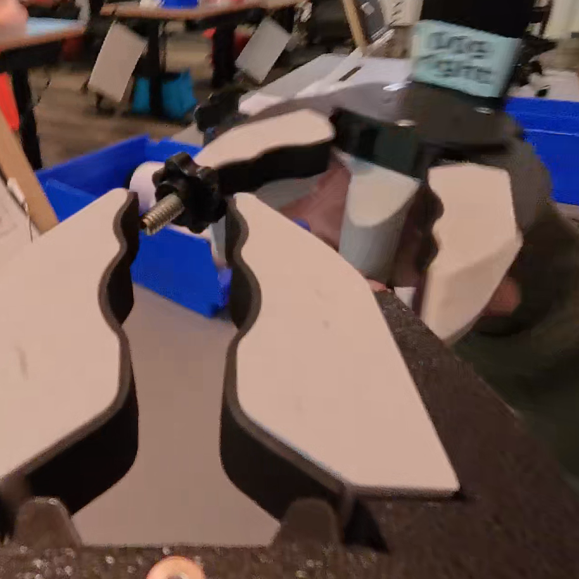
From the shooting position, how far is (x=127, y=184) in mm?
703

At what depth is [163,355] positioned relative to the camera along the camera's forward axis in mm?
490

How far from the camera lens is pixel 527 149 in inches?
8.63

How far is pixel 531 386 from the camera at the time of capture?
320mm

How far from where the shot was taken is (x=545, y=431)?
13.29 inches

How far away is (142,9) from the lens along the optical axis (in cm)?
296.5

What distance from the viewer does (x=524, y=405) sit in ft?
1.094

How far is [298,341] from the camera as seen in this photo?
0.086 m

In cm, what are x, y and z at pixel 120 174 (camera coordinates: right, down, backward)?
(-25.6, -17.4, -70.1)

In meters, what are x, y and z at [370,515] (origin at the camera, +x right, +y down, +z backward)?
(0.008, 0.026, -0.066)

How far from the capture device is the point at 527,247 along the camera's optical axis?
0.292 metres
